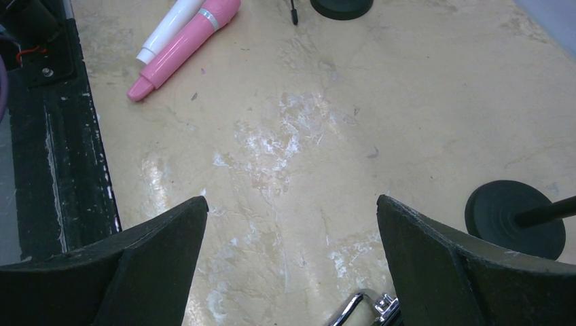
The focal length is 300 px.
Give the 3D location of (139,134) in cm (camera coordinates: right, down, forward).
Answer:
(-21.7, -4.5, 41.3)

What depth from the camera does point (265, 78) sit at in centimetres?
44.7

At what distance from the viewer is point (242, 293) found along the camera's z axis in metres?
0.335

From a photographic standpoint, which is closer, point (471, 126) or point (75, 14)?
point (471, 126)

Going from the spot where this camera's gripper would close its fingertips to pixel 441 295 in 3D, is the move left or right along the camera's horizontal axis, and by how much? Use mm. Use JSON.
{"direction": "right", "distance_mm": 44}

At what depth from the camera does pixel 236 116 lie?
0.422m

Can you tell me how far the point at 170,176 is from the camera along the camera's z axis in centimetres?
38.9

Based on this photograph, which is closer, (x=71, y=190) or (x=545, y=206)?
(x=545, y=206)

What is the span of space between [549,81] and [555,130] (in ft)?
0.283

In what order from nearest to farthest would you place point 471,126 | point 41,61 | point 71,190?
point 71,190 → point 471,126 → point 41,61

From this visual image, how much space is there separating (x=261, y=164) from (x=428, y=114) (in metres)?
0.248

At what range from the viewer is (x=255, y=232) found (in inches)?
14.19

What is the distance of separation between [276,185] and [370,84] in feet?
0.687

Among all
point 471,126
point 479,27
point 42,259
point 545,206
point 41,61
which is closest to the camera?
point 545,206

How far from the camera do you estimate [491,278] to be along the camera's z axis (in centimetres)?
6.2

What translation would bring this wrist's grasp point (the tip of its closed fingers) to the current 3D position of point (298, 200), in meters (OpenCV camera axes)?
(0.008, 0.016, 0.227)

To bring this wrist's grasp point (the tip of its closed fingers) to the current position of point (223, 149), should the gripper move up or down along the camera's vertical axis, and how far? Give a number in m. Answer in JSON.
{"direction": "up", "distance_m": 0.051}

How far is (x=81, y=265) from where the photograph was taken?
0.209 feet

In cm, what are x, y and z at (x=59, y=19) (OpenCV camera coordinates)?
(-38.9, -24.5, 48.4)

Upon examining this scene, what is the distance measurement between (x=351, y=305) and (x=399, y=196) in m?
0.145

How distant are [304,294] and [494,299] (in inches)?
11.71

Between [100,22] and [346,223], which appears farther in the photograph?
[100,22]

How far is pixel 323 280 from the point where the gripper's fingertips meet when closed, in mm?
220

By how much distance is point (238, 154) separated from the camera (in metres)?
0.400

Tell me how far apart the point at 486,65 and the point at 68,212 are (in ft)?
2.057

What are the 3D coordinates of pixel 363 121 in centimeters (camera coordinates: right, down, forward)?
(9.8, -6.4, 41.7)

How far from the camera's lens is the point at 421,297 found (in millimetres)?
97
